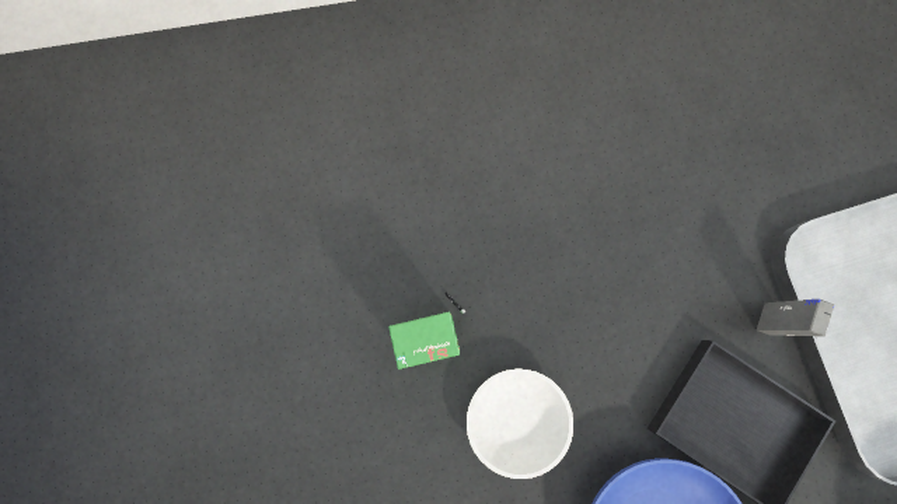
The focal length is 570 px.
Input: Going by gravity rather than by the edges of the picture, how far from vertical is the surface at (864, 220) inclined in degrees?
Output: 90
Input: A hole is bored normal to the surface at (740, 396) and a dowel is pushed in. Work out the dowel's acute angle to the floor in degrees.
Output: 90
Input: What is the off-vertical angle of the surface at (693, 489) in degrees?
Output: 57
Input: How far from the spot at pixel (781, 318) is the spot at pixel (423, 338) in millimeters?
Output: 264
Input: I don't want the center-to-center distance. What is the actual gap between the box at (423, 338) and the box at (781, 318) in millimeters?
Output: 232
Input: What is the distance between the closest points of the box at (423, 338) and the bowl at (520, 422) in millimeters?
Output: 29
